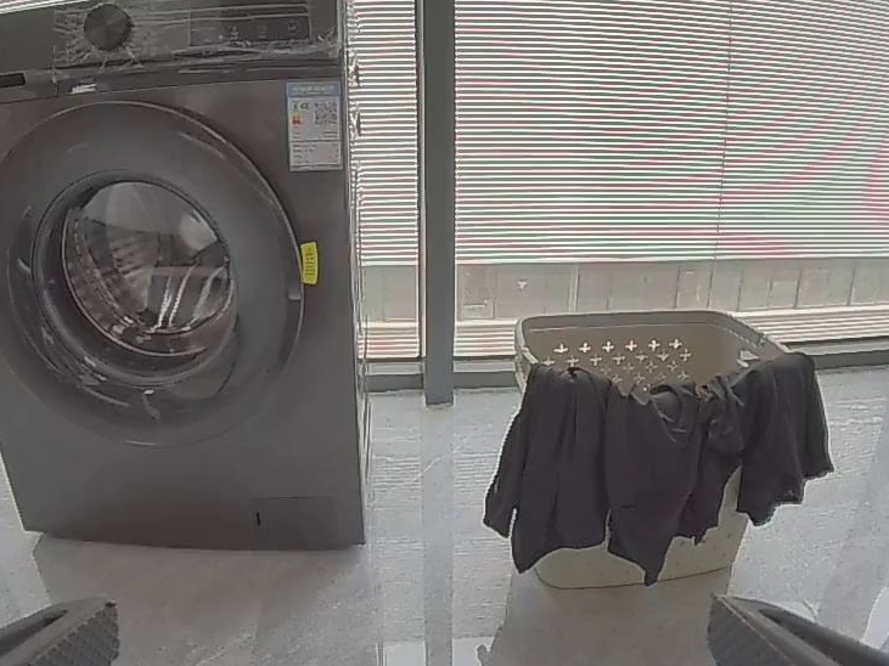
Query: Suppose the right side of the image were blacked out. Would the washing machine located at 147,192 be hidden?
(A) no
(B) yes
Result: A
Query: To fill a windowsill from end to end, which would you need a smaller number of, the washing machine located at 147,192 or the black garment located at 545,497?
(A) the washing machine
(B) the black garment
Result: A
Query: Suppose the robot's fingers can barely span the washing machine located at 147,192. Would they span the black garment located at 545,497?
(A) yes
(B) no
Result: A
